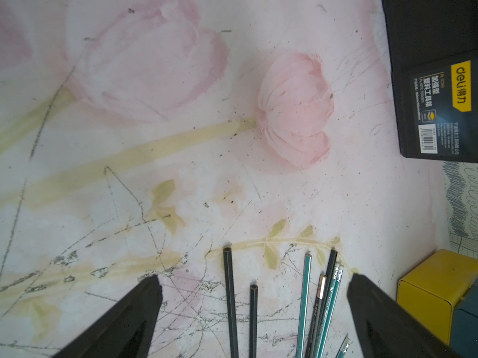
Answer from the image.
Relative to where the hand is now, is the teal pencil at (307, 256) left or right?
right
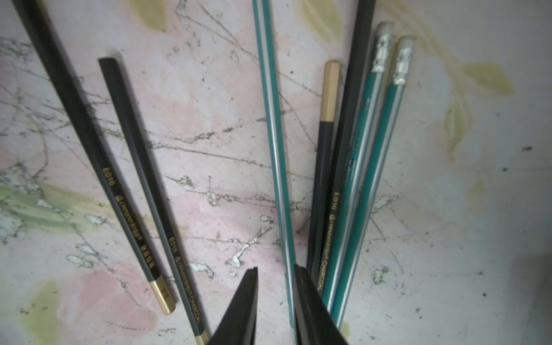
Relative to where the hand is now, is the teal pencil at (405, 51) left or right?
right
